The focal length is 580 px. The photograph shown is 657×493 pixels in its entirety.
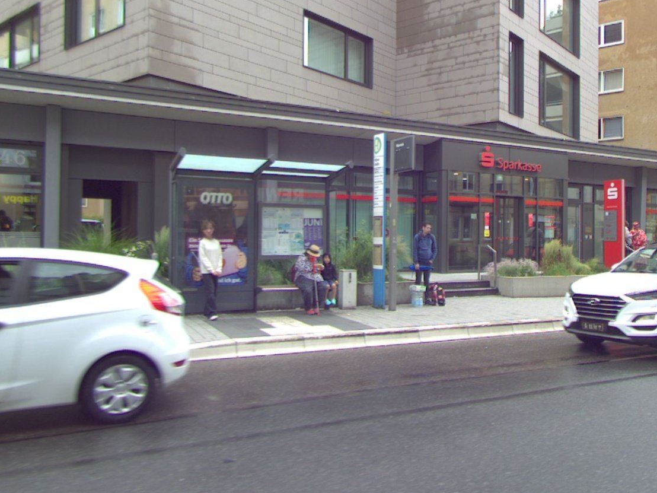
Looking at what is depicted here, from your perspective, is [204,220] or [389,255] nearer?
[204,220]

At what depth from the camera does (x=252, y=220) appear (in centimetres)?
1119

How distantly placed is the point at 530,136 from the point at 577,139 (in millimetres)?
3545

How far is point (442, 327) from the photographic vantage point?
32.0 ft

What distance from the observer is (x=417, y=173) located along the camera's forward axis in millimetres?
18183

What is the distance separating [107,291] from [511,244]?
57.5ft

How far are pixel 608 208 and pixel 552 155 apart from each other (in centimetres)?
316

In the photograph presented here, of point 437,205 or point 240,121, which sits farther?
point 437,205

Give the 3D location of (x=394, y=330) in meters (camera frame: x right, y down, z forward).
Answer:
(1.07, 1.29, 9.34)

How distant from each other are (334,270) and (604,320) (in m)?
5.10

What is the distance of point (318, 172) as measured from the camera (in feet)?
37.8

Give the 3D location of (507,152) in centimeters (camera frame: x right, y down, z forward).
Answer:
(571, -287, 1814)

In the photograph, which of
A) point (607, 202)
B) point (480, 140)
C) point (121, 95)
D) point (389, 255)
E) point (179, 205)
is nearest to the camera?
point (179, 205)

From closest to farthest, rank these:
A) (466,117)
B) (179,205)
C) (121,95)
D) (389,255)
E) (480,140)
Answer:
(179,205) < (389,255) < (121,95) < (480,140) < (466,117)

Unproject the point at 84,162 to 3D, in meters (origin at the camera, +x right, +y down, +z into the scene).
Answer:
(-5.84, -1.96, 14.62)

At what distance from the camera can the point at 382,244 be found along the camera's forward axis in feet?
39.4

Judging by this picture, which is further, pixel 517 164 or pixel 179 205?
pixel 517 164

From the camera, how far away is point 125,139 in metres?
14.5

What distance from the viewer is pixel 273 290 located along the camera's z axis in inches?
462

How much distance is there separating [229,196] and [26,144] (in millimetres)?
5936

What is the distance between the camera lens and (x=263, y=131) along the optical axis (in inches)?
618

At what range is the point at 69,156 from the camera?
14.5m

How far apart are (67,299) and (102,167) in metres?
10.5
